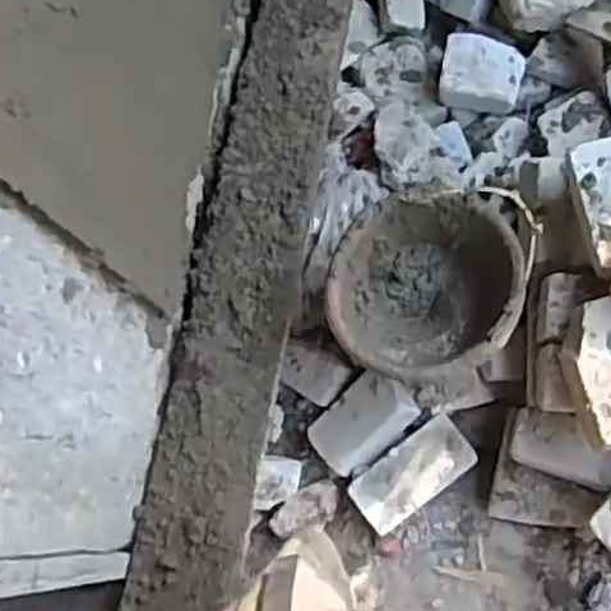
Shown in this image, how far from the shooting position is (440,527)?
1.302 meters

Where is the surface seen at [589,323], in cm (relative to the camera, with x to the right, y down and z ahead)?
(38.5, 2.4, 106.9)

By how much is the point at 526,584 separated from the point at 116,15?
0.994m

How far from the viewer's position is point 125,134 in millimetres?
1078

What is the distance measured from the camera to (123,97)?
105.1cm

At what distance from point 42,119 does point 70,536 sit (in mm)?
514

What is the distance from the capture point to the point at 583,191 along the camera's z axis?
1.113m

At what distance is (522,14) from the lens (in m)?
1.399

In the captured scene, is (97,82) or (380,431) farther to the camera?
(380,431)

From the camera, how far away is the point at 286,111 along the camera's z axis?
139.2cm

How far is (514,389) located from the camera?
1.252 metres

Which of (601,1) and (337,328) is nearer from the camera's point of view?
(337,328)

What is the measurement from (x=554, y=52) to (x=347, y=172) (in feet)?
1.395

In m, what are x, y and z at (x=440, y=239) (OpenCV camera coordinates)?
(0.213, -0.104, 1.268)

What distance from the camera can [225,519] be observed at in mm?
1236

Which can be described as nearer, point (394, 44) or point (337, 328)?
point (337, 328)

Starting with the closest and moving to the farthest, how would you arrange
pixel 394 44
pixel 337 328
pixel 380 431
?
pixel 337 328
pixel 380 431
pixel 394 44

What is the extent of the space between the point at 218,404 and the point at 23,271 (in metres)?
0.430

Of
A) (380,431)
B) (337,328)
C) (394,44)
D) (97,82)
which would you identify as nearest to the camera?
(97,82)

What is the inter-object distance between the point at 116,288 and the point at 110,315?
3.5 cm

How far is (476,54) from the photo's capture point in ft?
4.552

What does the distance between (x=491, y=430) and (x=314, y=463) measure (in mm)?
293

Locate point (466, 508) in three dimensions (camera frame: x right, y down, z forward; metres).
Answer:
(0.262, 0.327, 1.316)
